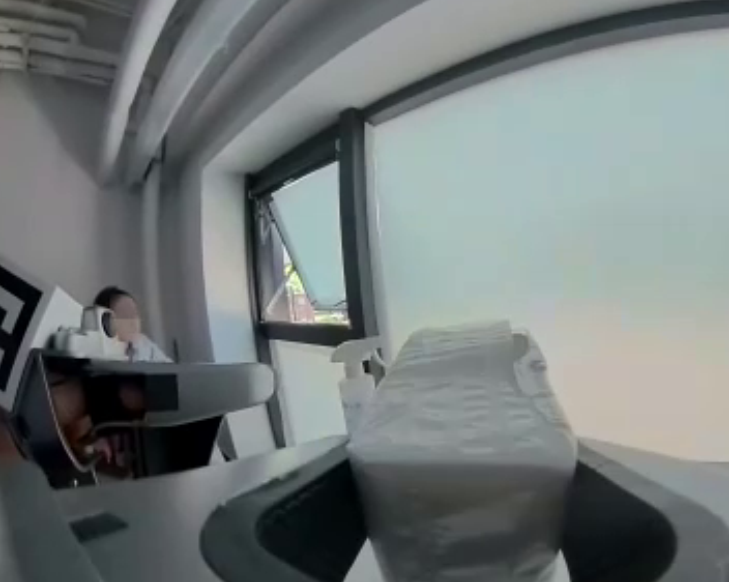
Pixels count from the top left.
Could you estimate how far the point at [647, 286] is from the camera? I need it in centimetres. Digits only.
55.0
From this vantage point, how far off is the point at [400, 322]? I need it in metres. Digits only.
1.162
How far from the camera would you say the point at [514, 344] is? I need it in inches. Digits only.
4.4
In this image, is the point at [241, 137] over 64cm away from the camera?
Yes
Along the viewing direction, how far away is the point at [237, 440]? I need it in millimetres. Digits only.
1771
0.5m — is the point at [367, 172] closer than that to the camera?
No
